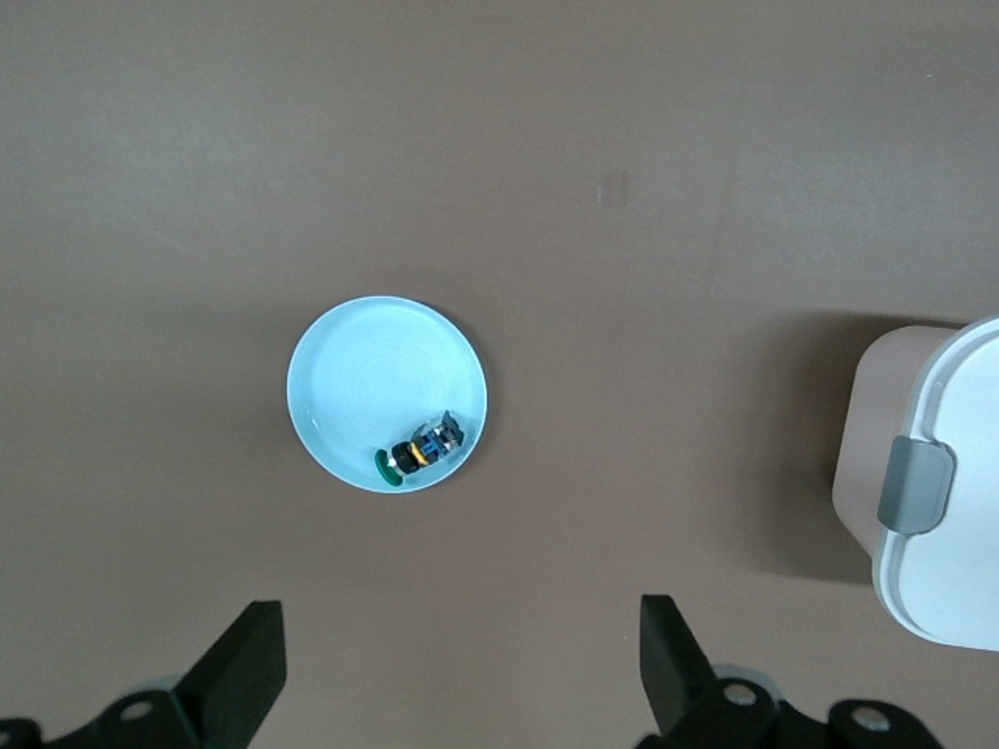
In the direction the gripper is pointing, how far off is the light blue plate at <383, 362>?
about 40.0 centimeters

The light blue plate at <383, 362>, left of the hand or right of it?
left

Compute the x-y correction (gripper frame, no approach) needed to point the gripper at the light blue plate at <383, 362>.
left by 10.2 centimeters, up by 4.4 centimeters

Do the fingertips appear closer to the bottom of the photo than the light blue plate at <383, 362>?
yes

